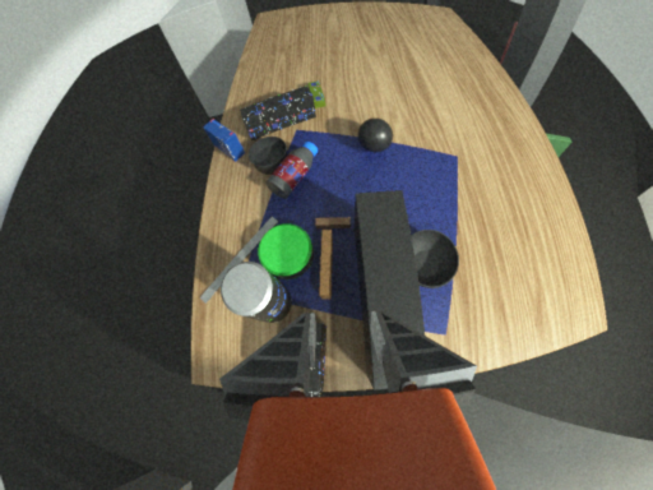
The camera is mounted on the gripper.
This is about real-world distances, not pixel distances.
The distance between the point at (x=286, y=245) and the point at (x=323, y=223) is 7.1 cm.
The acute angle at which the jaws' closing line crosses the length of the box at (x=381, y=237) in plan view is 88 degrees.
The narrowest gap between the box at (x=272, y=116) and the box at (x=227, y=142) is 3.1 cm.
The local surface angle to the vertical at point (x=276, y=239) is 90 degrees.
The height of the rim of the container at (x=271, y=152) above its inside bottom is 2.7 cm.
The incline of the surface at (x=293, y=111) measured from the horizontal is 90 degrees.
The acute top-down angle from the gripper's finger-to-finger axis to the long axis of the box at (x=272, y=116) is 20 degrees.
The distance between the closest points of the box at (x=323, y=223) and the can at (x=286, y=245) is 2.1 cm.
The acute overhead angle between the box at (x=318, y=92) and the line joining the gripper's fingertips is 80 degrees.
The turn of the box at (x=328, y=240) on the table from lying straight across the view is 88 degrees.
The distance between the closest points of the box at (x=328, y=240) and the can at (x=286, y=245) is 1.6 cm.
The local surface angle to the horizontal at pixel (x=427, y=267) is 0 degrees.
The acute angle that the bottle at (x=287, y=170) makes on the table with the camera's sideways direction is 57 degrees.
